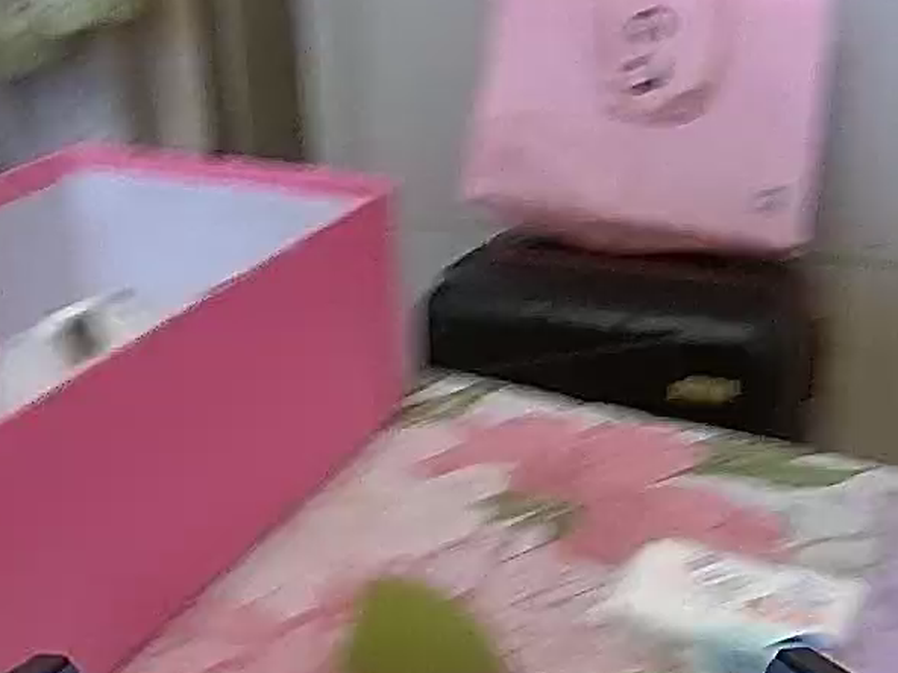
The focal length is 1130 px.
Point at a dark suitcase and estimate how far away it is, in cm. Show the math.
Position in the image: (701, 340)
Edges: (433, 293), (810, 354)
Span in the image = sqrt((810 - 433)**2 + (354 - 293)**2) = 382 px
Actual span ~ 34.7 cm
Distance = focal length * actual span / span in the image = 1130 * 34.7 / 382 = 102.6 cm
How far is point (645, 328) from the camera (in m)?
0.958
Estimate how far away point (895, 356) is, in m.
1.114
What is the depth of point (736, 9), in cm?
93.6
